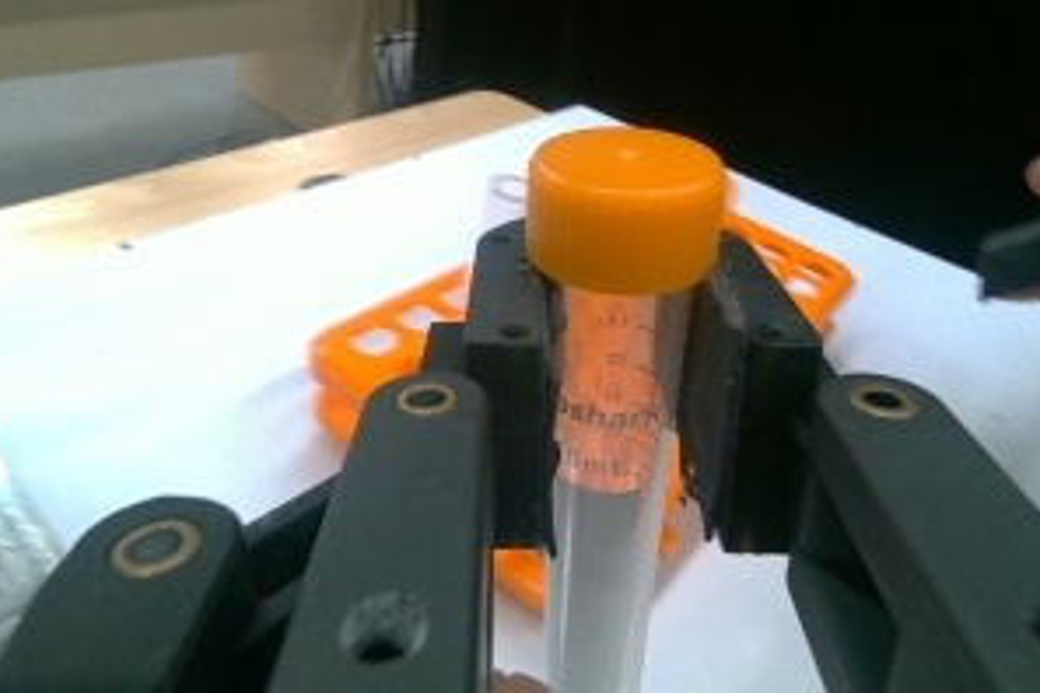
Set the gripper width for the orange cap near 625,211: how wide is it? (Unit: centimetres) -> Roughly 2.3 cm.
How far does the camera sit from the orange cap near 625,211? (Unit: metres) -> Roughly 0.083 m.
